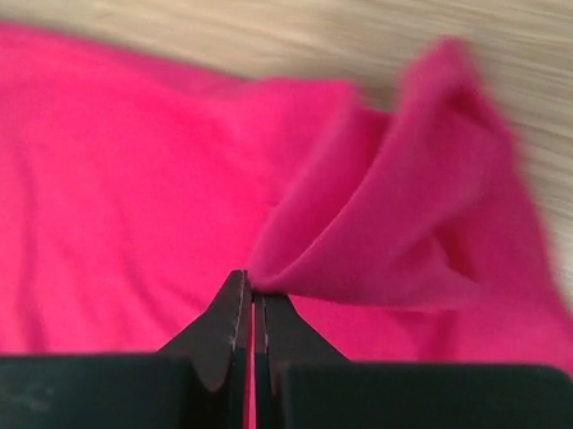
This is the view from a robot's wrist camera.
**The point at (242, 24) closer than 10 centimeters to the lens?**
no

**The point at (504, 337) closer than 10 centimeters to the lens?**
no

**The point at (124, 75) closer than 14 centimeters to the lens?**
no

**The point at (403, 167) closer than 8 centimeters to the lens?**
no

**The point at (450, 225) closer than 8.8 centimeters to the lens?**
no

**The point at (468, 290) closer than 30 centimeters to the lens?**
yes

